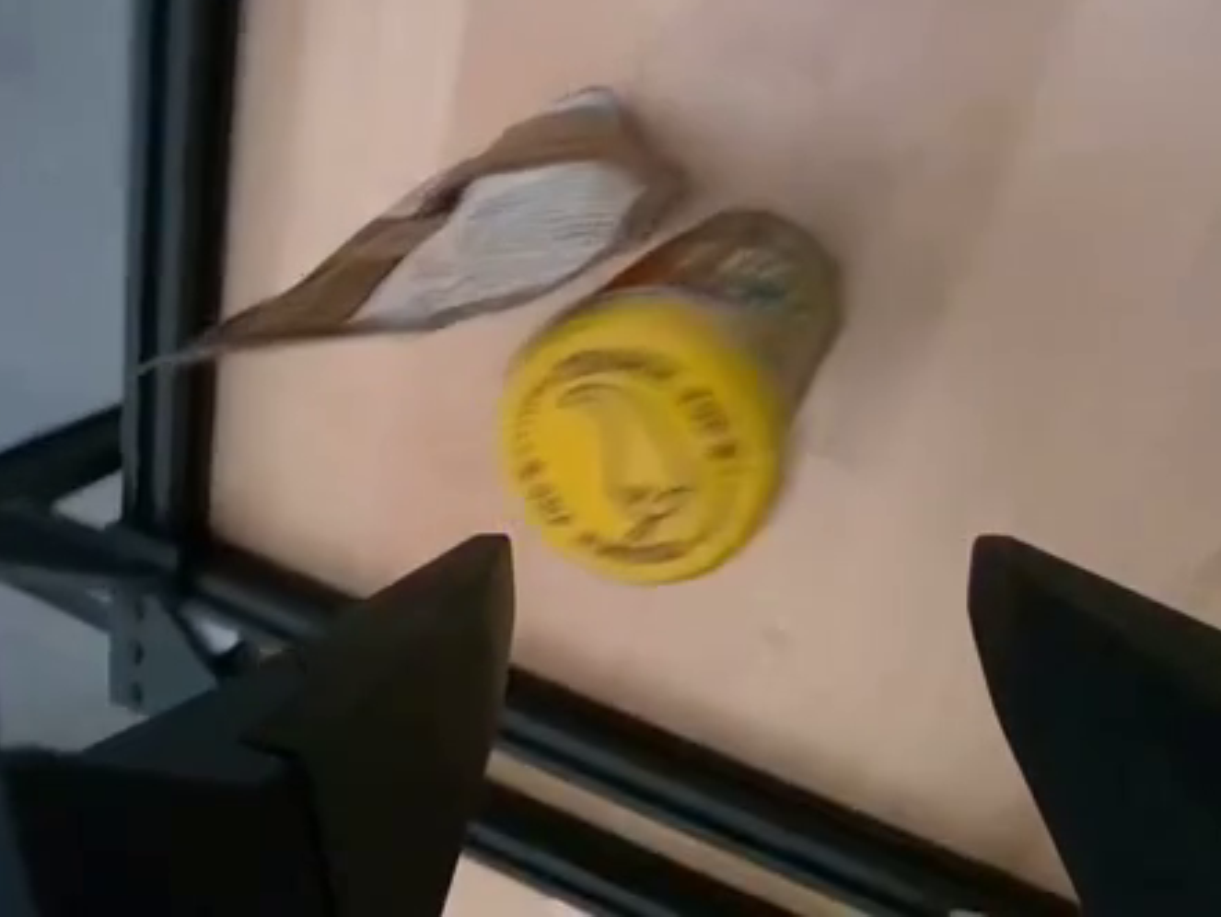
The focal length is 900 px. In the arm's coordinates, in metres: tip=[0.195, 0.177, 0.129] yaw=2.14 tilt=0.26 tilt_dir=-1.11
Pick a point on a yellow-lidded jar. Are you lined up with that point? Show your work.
Yellow-lidded jar: at (633, 440)
Going straight down, the gripper lands at: (785, 488)
Gap right in the image ≈ -0.024 m
Gap up in the image ≈ 0.007 m
Image right, in the arm's axes = (cos(yaw), sin(yaw)) = (cos(2.14), sin(2.14)) = (-0.539, 0.842)
Image up, in the arm's axes = (-sin(yaw), cos(yaw)) = (-0.842, -0.539)
Move = gap right × image right + gap up × image up = -0.024 × (-0.539, 0.842) + 0.007 × (-0.842, -0.539) = (0.007, -0.024) m
New position = tip + move = (0.195, 0.177) + (0.007, -0.024) = (0.202, 0.153) m
Length of the move = √(0.007² + (-0.024)²) = 0.025 m
Lined up (within 0.02 m)? 0.025 ≥ 0.02, so no
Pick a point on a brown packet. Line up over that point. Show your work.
Brown packet: at (451, 233)
Going straight down, the gripper lands at: (785, 488)
Gap right in the image ≈ -0.068 m
Gap up in the image ≈ 0.035 m
Image right, in the arm's axes = (cos(yaw), sin(yaw)) = (cos(2.14), sin(2.14)) = (-0.539, 0.842)
Image up, in the arm's axes = (-sin(yaw), cos(yaw)) = (-0.842, -0.539)
Move = gap right × image right + gap up × image up = -0.068 × (-0.539, 0.842) + 0.035 × (-0.842, -0.539) = (0.007, -0.076) m
New position = tip + move = (0.195, 0.177) + (0.007, -0.076) = (0.202, 0.101) m
Length of the move = √(0.007² + (-0.076)²) = 0.076 m
Lined up before the move (within 0.02 m)? 0.076 ≥ 0.02, so no
